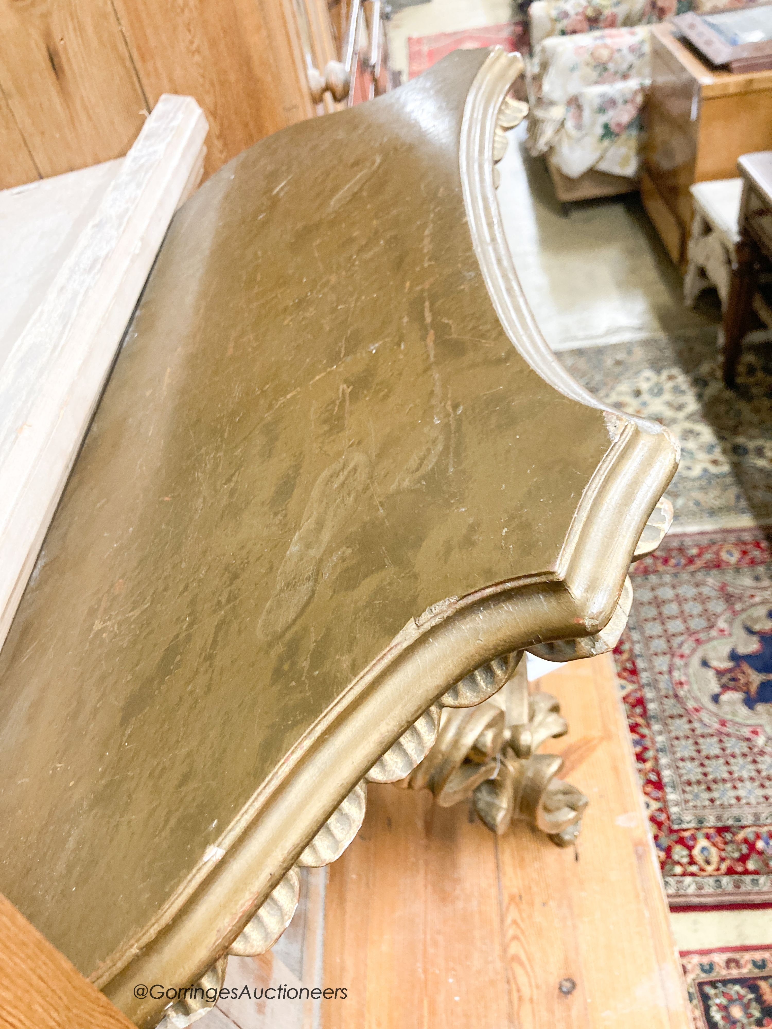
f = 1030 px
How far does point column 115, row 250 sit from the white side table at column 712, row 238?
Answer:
The vector from the white side table at column 712, row 238 to point column 115, row 250 has a length of 188 centimeters.
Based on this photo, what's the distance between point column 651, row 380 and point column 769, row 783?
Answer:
Between point column 651, row 380 and point column 769, row 783, the distance is 120 centimeters.
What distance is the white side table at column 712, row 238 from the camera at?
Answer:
The white side table at column 712, row 238 appears at a camera distance of 276 centimeters.
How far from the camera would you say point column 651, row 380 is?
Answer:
In this image, the depth of point column 651, row 380 is roughly 280 centimeters.
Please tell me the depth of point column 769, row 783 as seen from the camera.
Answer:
The distance between the lens and point column 769, row 783 is 199 centimeters.
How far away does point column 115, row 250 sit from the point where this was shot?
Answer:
The distance between the lens and point column 115, row 250 is 140 centimeters.
